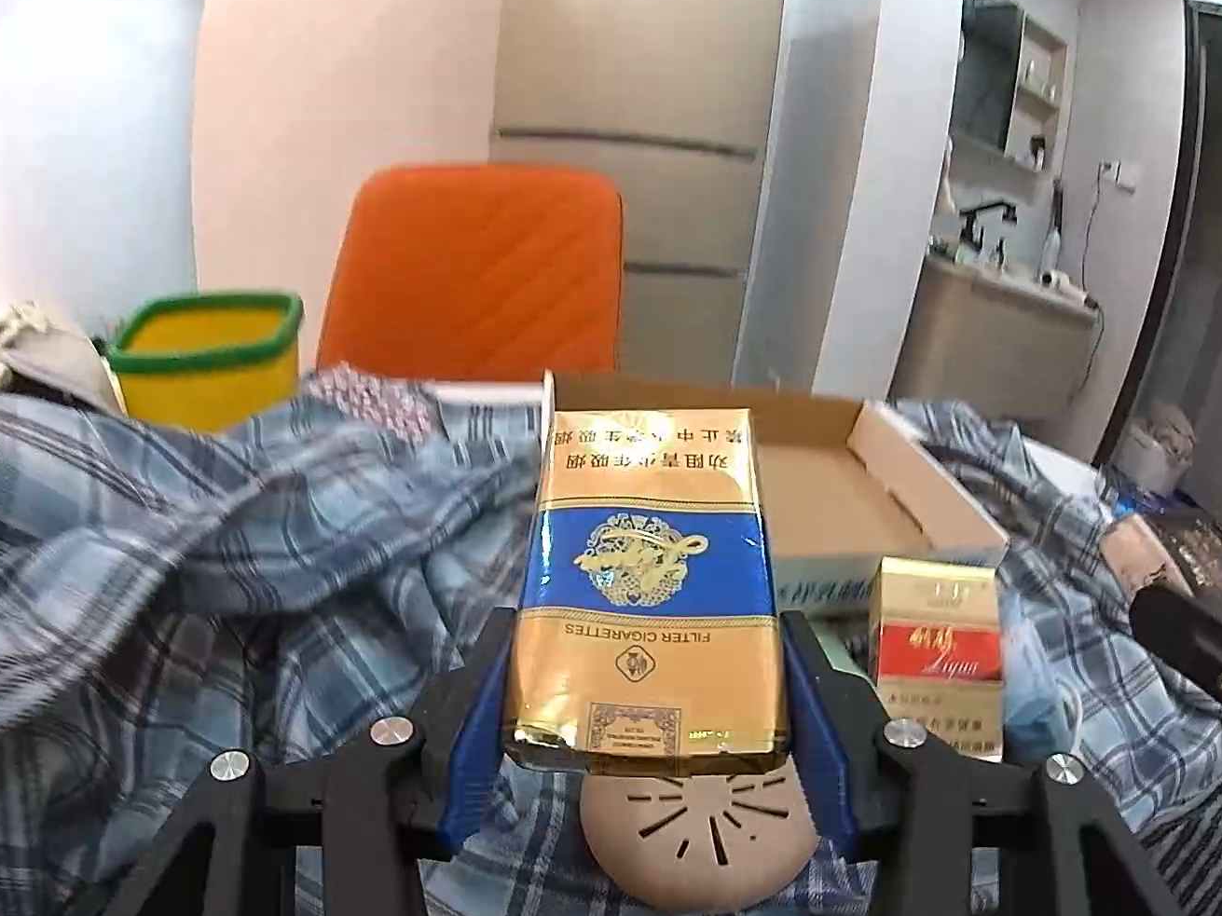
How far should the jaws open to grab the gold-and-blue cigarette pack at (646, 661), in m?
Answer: approximately 0.049 m
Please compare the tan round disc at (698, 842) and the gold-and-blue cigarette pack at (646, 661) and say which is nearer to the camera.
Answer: the gold-and-blue cigarette pack
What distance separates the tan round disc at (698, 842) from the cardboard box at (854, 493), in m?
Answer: approximately 0.272 m
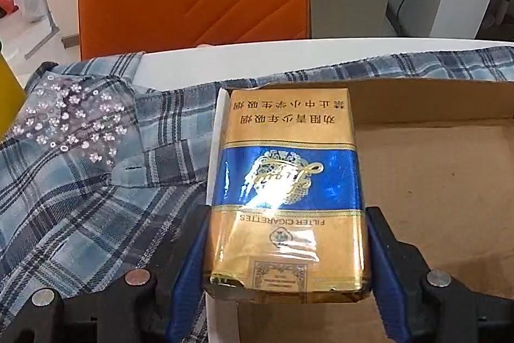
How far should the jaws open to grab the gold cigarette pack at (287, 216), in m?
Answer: approximately 0.049 m
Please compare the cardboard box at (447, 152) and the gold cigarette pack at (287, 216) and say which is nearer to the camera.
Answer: the gold cigarette pack
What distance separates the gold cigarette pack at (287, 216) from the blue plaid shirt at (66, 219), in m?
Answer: approximately 0.142 m
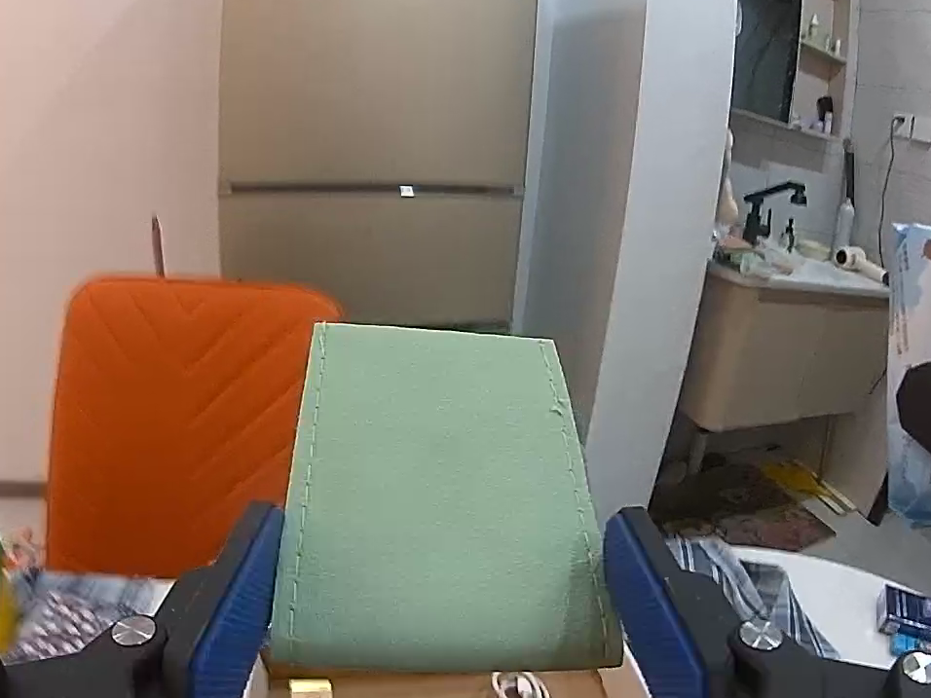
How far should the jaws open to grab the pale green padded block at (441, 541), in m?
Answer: approximately 0.064 m
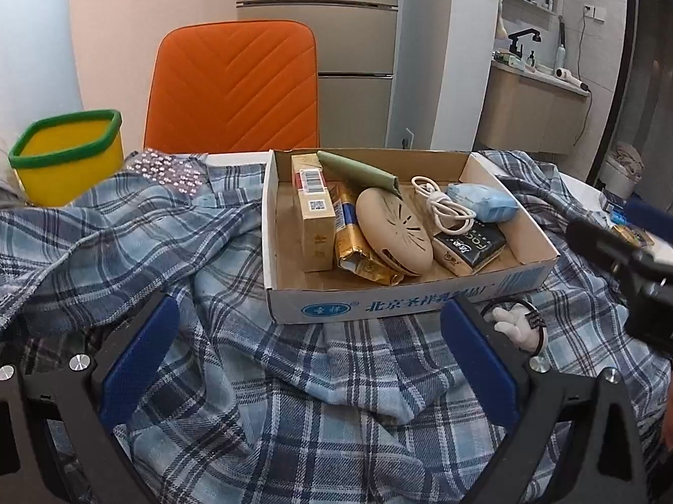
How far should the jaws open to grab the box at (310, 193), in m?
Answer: approximately 0.026 m
